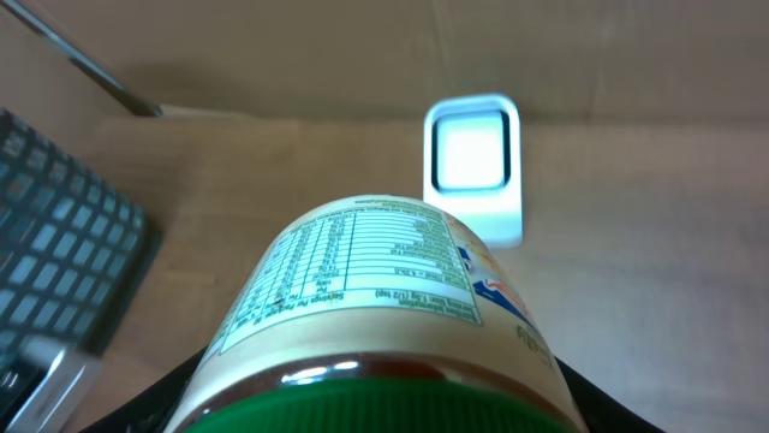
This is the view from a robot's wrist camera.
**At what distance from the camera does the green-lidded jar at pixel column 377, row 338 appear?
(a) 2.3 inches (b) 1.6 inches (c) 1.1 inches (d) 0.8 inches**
a

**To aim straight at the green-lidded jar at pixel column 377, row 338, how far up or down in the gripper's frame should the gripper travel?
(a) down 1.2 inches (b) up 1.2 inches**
b

